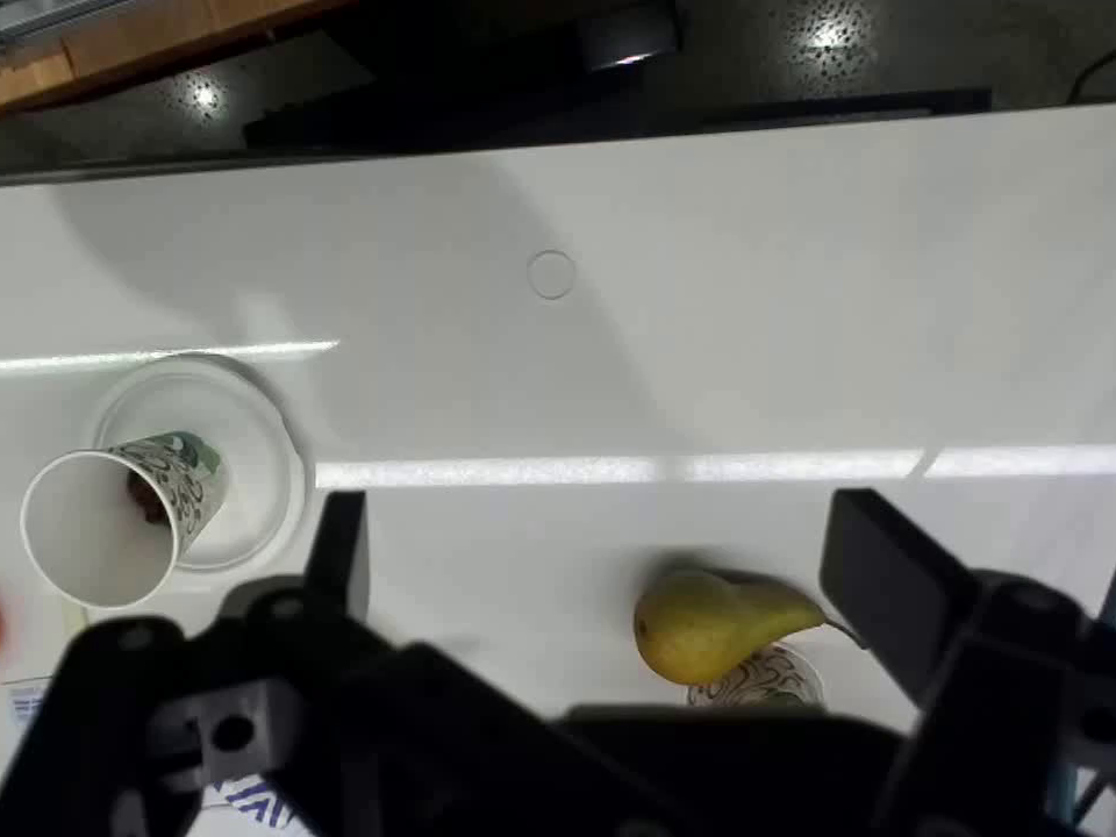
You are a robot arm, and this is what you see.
[request] So how far away from us is the cup at (121, 503) in this picture? No need to be exact.
[reply] Around 53 cm
[request] Figure out the length of the pear. No need to be exact.
[reply] Around 9 cm
[request] Find the true width of the pear. No need to be exact.
[reply] Around 5 cm
[request] Give me the range from the camera to the pear. No need to be exact.
[reply] Around 48 cm
